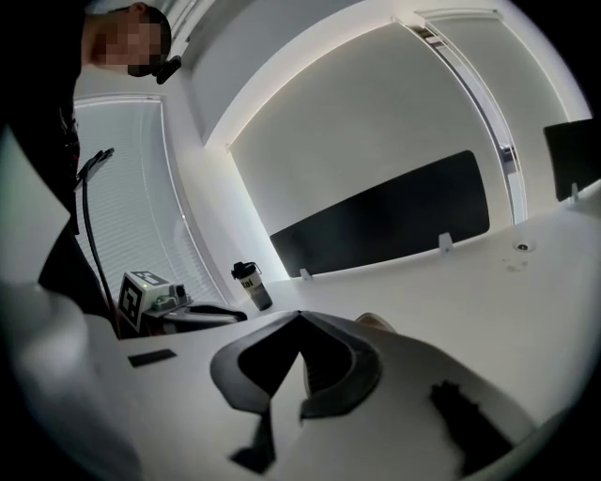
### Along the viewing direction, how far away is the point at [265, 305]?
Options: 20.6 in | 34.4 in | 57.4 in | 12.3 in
20.6 in

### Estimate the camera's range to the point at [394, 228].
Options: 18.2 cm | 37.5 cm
37.5 cm

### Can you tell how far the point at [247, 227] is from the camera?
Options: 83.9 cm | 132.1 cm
83.9 cm

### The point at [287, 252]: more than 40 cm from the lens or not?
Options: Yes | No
Yes

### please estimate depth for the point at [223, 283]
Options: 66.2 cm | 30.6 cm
66.2 cm

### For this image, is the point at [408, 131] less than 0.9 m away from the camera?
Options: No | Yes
Yes

